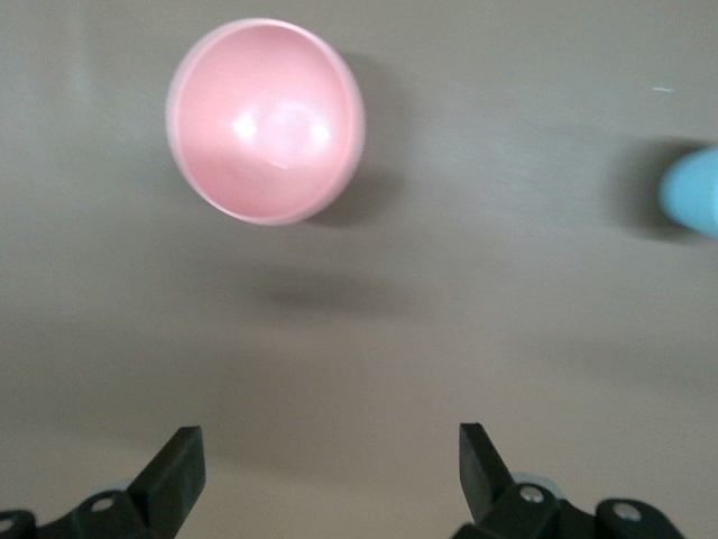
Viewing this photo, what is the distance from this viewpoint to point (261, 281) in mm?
379

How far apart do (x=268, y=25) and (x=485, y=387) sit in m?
0.326

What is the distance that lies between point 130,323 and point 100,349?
1.77 inches

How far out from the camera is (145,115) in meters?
0.363

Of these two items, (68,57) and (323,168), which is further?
(68,57)

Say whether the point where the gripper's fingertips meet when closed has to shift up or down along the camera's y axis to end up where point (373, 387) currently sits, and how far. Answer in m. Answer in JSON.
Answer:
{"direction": "down", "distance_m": 0.044}

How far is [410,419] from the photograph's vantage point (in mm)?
386

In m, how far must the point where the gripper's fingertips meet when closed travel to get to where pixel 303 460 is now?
0.277

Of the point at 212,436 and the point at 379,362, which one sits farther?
the point at 212,436

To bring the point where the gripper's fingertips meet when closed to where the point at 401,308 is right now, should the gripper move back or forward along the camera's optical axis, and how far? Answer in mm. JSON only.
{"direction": "forward", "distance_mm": 204}

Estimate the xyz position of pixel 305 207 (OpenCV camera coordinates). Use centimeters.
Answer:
(-4.0, -4.5, 30.7)

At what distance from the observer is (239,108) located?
33.6cm

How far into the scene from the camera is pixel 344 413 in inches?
15.49

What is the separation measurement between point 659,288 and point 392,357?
0.722 ft

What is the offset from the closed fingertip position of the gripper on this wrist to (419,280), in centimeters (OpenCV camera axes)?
(5.8, -5.2, 19.7)

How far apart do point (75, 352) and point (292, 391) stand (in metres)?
0.219

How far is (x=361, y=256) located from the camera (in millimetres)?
364

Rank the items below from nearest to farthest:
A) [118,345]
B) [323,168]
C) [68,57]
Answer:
1. [323,168]
2. [68,57]
3. [118,345]

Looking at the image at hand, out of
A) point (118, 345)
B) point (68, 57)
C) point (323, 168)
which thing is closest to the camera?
point (323, 168)

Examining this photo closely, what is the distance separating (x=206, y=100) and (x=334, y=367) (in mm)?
240

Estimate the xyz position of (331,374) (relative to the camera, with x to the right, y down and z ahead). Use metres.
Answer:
(-0.027, 0.092, 0.388)

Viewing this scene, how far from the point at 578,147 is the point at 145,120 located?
35.0 cm

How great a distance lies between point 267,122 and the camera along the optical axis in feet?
1.129

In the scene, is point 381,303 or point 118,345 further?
point 118,345

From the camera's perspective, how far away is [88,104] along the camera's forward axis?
0.367 m

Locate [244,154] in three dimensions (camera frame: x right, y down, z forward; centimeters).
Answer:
(-9.4, -9.3, 34.7)

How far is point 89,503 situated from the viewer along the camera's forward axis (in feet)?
0.335
